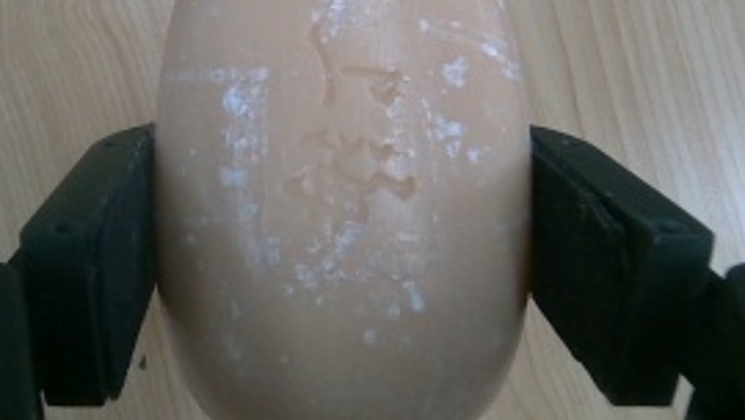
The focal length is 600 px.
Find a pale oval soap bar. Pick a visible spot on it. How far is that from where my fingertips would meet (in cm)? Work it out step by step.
Where the fingertips would meet: pixel (336, 172), depth ≈ 11.2 cm
Pale oval soap bar: pixel (343, 122), depth ≈ 7.4 cm
Forward = object depth − fingertip depth = 7.4 − 11.2 = -3.8 cm
Right of the fingertips ≈ -0.2 cm
Down from the fingertips ≈ -0.8 cm
Total distance = √(forward² + right² + down²) = √((-3.8)² + (-0.2)² + (-0.8)²) = 3.9 cm
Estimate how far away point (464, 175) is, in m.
0.076
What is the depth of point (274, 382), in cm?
7.7
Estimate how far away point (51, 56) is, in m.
0.187
